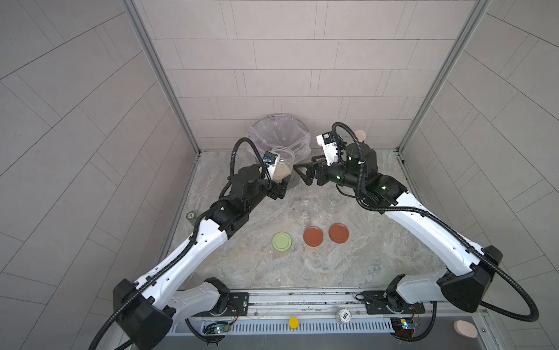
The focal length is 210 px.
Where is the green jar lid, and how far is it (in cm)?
(281, 241), 87.8 cm
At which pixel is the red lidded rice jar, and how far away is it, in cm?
(305, 211), 97.8 cm
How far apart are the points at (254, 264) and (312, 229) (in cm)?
27.1
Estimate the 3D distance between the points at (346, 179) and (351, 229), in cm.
43.8
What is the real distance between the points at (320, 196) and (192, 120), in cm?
75.8
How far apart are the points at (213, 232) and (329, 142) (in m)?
0.363
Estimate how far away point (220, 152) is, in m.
1.214
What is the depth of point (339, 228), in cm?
92.7
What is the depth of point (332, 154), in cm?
59.6
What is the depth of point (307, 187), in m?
1.064
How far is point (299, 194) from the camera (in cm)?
103.7
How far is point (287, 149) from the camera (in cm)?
71.4
